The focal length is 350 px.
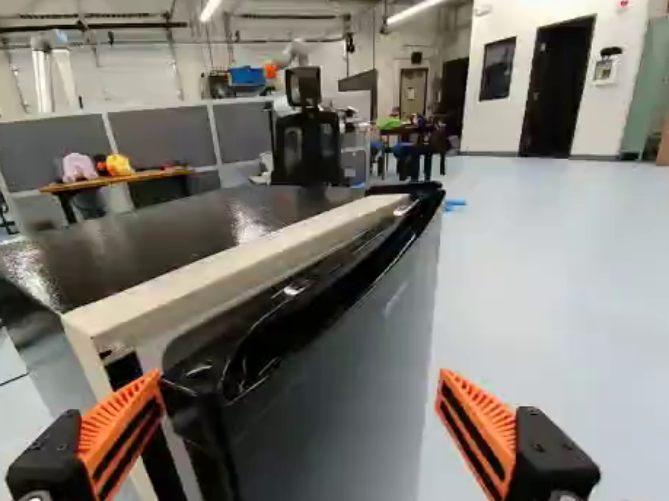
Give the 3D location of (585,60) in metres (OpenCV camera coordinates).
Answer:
(3.736, -2.813, 6.027)

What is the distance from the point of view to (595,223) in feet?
10.122

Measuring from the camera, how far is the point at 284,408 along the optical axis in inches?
8.20

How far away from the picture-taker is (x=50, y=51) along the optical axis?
8.206 feet

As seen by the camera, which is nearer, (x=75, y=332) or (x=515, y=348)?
(x=75, y=332)

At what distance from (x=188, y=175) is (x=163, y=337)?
3039 mm

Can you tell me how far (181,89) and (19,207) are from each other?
474.7 centimetres

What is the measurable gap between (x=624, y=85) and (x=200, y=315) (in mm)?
7222

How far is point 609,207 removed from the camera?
3.521m

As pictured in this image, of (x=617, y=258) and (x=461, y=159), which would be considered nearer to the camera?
(x=617, y=258)

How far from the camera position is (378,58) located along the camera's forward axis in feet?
25.725

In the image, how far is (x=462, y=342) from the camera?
1518 mm

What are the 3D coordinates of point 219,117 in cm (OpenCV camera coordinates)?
(-102.1, -115.6, 315.6)

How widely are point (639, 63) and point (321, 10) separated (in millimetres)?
5141

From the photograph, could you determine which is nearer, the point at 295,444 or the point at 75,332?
the point at 75,332

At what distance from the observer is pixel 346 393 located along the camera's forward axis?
11.37 inches

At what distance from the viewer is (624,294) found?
6.244ft

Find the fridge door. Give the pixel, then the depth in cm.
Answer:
(319, 447), 25.9 cm
